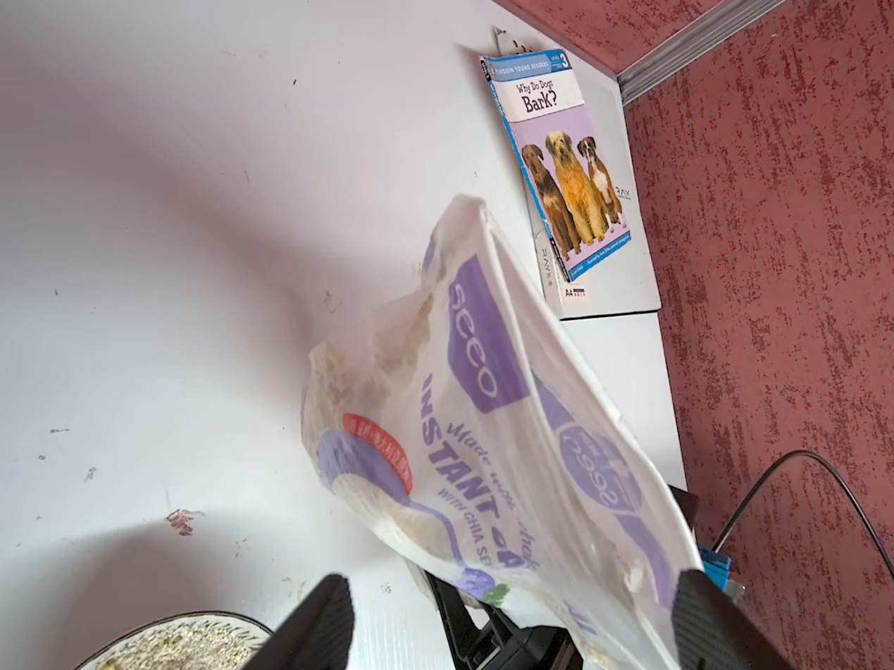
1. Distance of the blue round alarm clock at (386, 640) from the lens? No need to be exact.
no blue round alarm clock visible
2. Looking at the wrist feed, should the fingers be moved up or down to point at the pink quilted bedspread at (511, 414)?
not in this picture
